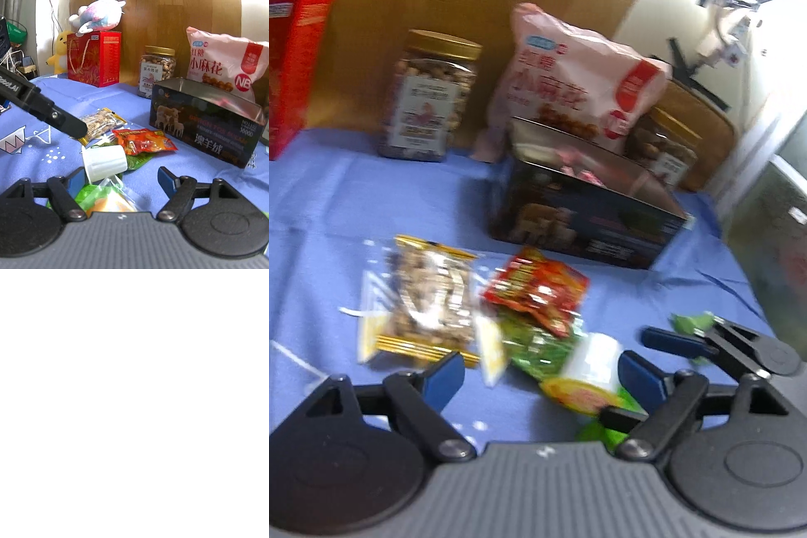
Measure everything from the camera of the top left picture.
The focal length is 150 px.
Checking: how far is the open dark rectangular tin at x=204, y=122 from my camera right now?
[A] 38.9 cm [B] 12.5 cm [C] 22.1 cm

[C] 22.1 cm

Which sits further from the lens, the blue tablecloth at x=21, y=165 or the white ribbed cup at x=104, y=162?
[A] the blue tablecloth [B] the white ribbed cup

[A] the blue tablecloth

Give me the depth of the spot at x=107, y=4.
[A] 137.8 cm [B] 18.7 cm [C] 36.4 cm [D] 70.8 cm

[C] 36.4 cm

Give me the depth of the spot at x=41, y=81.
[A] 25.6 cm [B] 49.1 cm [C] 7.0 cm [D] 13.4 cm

[B] 49.1 cm

